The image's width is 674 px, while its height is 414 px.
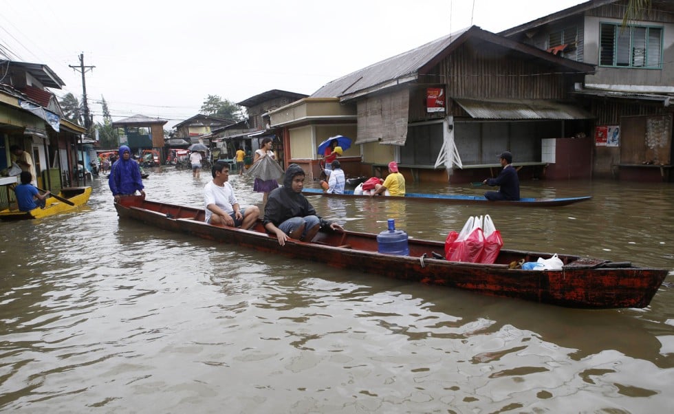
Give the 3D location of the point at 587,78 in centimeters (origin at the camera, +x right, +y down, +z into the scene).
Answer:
(937, -479, 1738)

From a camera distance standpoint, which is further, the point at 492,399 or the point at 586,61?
the point at 586,61

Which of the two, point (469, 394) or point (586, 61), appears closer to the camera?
point (469, 394)

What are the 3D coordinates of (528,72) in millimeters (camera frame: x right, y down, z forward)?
(6953, -4881, 16875)

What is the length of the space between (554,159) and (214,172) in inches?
554

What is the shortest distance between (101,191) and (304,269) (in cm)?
1741

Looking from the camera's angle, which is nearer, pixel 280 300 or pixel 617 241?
pixel 280 300

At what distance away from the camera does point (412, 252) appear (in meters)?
6.13

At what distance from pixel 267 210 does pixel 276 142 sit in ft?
72.9

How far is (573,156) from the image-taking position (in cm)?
1731

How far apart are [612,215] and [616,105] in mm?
9131

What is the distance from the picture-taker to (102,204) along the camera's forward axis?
49.9ft

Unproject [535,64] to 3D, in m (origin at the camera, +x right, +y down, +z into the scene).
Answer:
(7.21, -5.19, 16.89)

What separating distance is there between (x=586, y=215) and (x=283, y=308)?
23.8 feet

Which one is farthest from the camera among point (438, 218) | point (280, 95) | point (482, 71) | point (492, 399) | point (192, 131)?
point (192, 131)

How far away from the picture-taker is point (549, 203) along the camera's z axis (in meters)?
9.90

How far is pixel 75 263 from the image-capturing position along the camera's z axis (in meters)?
7.25

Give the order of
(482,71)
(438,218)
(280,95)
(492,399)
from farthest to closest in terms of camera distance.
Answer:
(280,95) > (482,71) > (438,218) > (492,399)

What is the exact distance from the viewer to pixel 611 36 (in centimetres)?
1675

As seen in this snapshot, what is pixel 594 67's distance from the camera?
52.8 feet

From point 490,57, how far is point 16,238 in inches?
588

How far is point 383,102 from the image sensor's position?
16812 mm

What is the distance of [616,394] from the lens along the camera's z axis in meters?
3.12
